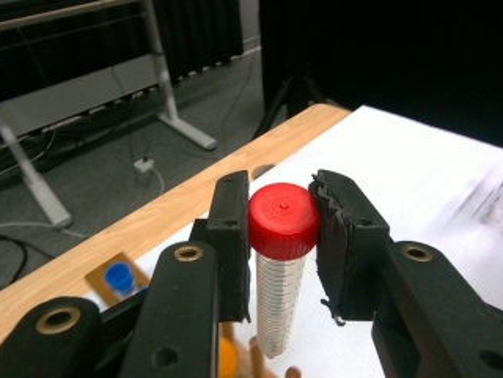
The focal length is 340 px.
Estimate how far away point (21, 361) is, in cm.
4.8
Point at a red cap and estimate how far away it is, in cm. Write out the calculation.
Pixel: (283, 216)
Edges: (283, 183), (283, 260)
Apparent span = 260 - 183 = 77 px
Real span ≈ 2.3 cm
Distance from the camera = focal length · real span / apparent span = 340 · 2.3 / 77 = 10.2 cm
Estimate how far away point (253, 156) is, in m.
0.565
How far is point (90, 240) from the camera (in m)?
0.442
